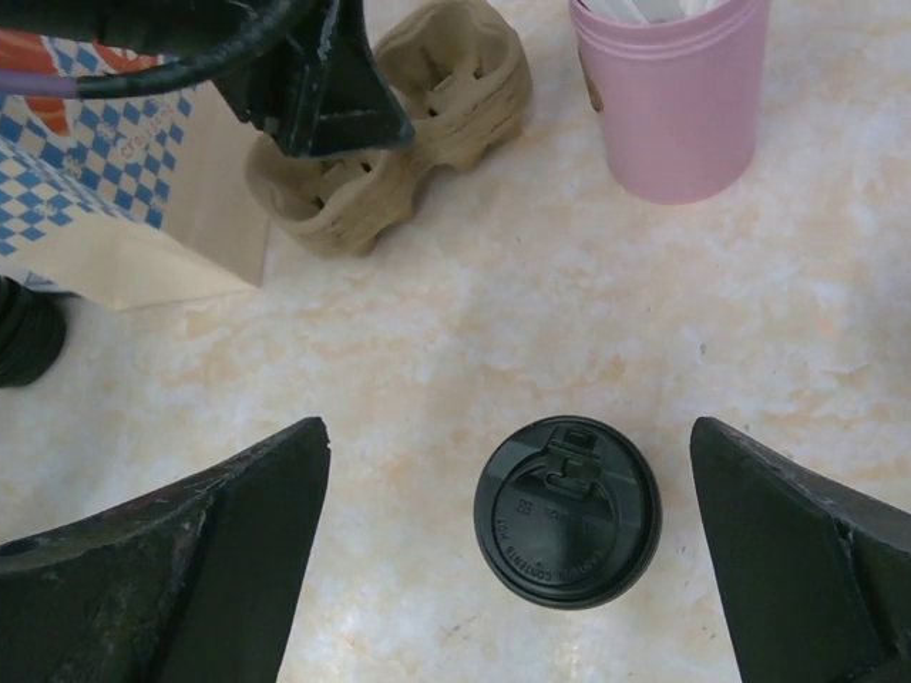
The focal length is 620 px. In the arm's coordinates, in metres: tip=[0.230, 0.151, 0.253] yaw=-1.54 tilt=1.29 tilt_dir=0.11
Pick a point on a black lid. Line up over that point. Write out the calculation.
Black lid: at (568, 491)
Spot straight below the gripper: (601, 515)
Gap right in the image: about -0.015 m
Gap up in the image: about 0.011 m
Image right, in the arm's axes = (cos(yaw), sin(yaw)) = (cos(-1.54), sin(-1.54)) = (0.031, -1.000)
Image up, in the arm's axes = (-sin(yaw), cos(yaw)) = (1.000, 0.031)
Move = gap right * image right + gap up * image up = -0.015 * (0.031, -1.000) + 0.011 * (1.000, 0.031) = (0.011, 0.015) m
Target = tip + move = (0.230, 0.151) + (0.011, 0.015) = (0.241, 0.166) m
Length of the move = sqrt(0.011^2 + 0.015^2) = 0.019 m
Already lined up (within 0.02 m)? 0.019 < 0.02, so yes
